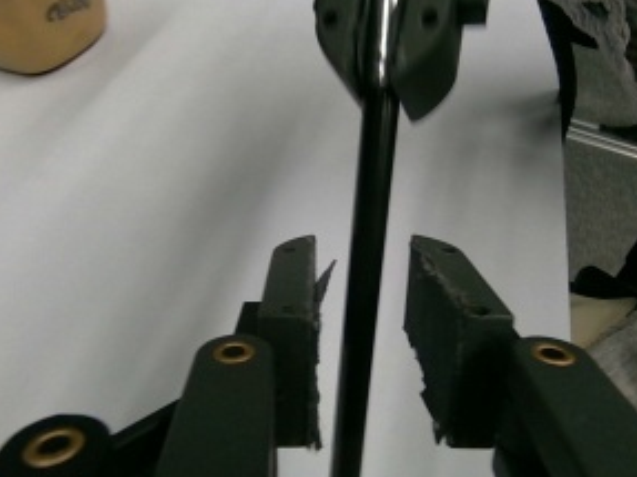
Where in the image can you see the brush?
[365, 258]

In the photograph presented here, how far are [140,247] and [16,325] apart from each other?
0.195 ft

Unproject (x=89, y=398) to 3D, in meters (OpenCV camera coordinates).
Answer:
(-0.089, 0.062, 0.186)

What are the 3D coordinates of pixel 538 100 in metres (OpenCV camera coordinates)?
(0.148, -0.093, 0.324)

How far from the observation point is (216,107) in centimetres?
28.4

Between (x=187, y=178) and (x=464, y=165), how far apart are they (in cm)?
15.7

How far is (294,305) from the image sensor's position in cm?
8.2

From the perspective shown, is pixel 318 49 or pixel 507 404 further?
pixel 318 49

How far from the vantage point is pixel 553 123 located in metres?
0.313

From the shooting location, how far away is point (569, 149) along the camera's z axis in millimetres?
1157

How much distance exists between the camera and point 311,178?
26.2 cm

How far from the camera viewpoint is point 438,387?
0.086 m

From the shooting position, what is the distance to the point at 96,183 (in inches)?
9.58

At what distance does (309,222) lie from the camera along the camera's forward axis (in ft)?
0.807

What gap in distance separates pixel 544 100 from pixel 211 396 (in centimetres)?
33.1

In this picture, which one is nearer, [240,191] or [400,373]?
[400,373]

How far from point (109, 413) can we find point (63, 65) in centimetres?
21.3

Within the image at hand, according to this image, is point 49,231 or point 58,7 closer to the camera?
point 49,231
